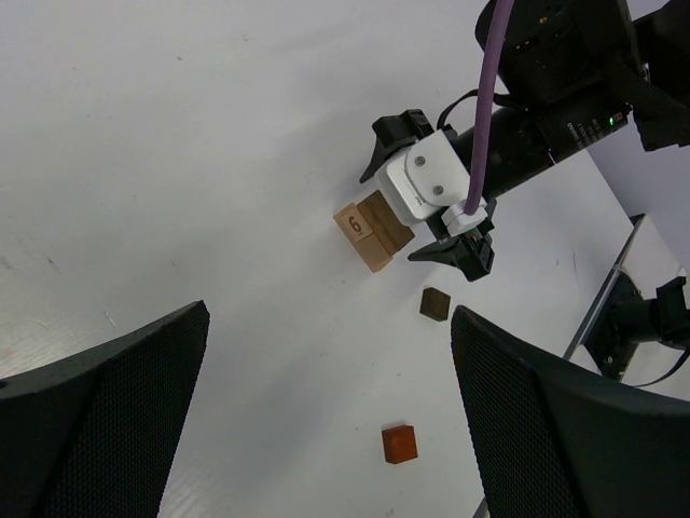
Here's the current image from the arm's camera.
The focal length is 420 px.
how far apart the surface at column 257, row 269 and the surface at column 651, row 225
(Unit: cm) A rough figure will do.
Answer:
81
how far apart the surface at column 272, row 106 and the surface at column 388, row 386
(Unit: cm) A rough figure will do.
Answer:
31
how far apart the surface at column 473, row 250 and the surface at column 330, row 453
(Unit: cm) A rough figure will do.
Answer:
22
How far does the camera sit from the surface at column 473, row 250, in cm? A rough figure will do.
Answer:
31
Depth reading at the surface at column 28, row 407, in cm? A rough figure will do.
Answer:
7
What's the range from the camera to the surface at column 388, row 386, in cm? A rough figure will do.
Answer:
43
